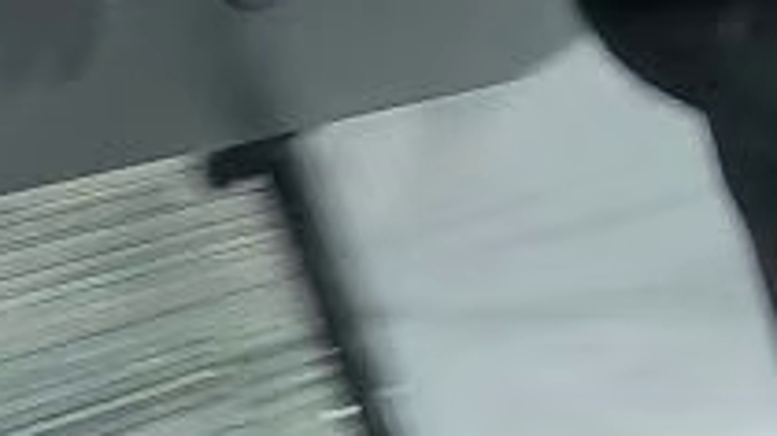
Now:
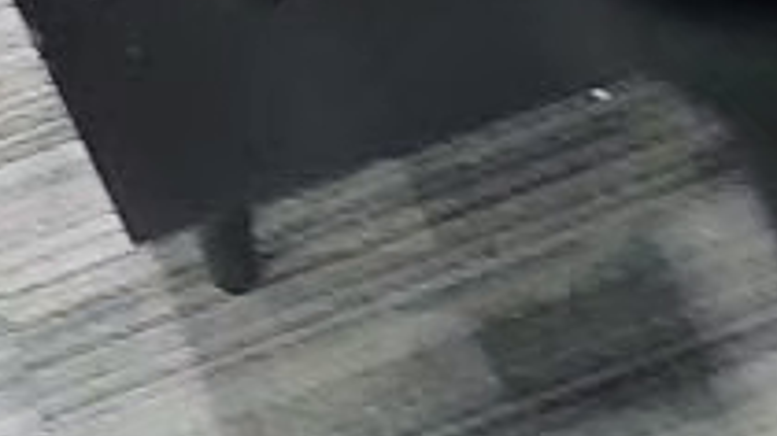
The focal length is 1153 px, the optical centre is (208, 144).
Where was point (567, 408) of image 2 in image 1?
out of view
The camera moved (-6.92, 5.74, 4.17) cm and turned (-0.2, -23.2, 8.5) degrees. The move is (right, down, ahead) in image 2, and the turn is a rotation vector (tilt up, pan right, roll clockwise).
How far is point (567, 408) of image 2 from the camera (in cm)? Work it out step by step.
Same point in image 1: out of view, so can't triangulate
Estimated depth ~ 60.6 cm
